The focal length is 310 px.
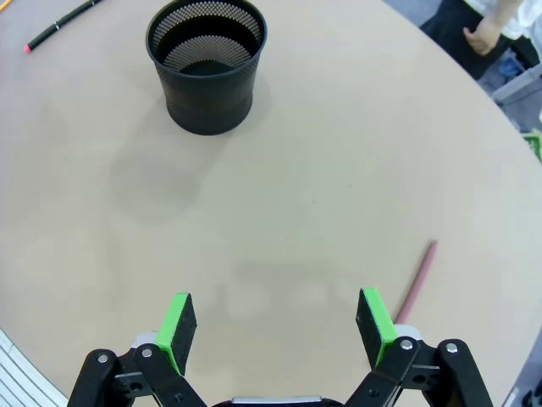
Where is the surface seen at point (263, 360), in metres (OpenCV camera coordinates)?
(-0.007, 0.131, 0.252)

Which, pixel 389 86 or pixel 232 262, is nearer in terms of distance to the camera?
pixel 232 262

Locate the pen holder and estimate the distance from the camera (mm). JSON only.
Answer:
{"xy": [207, 64], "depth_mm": 272}

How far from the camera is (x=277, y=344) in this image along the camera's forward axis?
0.840 ft

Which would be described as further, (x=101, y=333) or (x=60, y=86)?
(x=60, y=86)

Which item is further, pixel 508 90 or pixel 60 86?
pixel 508 90

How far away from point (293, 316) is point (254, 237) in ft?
0.256

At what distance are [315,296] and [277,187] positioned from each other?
0.338 feet

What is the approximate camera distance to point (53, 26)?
0.251m

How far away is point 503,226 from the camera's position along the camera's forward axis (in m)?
0.313

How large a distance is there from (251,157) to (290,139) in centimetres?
4.1

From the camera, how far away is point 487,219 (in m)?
0.310

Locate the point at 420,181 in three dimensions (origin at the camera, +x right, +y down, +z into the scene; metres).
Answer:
(0.158, -0.034, 0.300)

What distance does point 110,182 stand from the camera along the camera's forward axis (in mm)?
252

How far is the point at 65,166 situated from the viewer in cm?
24.7

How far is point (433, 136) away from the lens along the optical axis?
31.1 centimetres

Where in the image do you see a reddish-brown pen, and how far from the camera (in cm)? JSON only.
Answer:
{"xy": [415, 281], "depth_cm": 28.3}

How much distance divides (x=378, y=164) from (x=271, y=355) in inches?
8.27

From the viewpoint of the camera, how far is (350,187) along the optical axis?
0.938 feet
